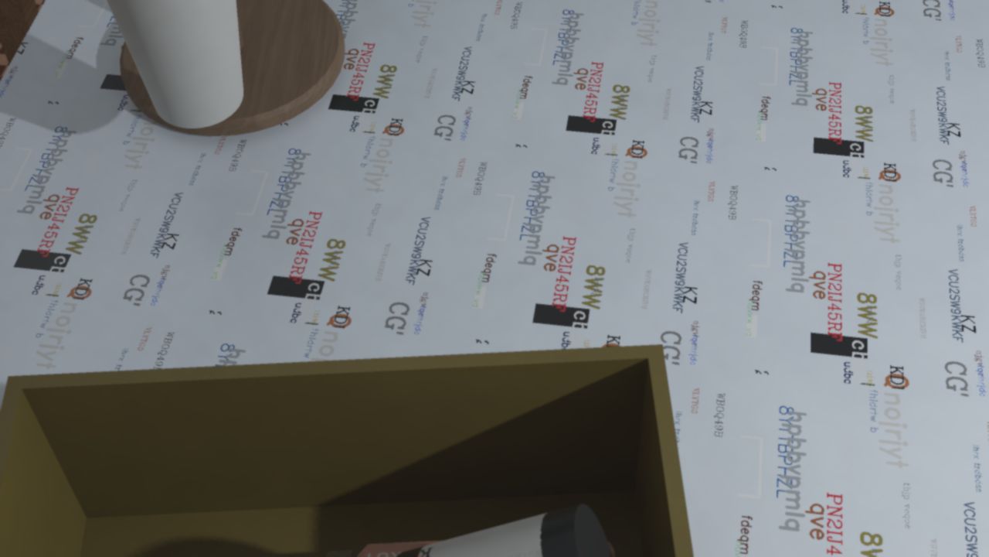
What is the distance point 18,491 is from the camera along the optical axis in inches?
24.46

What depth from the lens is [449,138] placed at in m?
0.896

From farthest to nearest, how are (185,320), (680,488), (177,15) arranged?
1. (185,320)
2. (177,15)
3. (680,488)

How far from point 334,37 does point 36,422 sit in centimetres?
38.4

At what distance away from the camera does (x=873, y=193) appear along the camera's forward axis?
0.855 metres

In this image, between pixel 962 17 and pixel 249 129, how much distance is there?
1.611 feet

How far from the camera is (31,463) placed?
64.0 centimetres

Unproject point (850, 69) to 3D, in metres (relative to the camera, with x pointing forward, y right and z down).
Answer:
(0.927, 0.237, -0.139)

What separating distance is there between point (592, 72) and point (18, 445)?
467 mm

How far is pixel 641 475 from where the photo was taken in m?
0.686

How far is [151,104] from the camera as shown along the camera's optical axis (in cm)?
90.3

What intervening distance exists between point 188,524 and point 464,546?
204 mm

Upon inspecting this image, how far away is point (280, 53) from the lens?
93.1cm

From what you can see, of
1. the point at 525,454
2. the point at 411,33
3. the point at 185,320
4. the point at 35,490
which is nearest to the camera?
the point at 35,490

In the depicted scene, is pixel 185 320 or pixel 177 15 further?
pixel 185 320

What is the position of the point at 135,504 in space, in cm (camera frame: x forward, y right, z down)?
(71.3, -18.4, 11.5)

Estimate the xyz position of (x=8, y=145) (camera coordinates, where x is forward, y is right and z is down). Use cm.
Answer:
(90.2, -31.5, -8.6)

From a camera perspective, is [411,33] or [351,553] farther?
[411,33]

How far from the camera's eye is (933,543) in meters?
0.703

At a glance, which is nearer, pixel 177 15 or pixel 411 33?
pixel 177 15

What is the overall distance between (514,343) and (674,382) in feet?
0.305

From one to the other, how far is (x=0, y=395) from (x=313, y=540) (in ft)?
0.677

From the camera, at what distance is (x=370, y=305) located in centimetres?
81.0
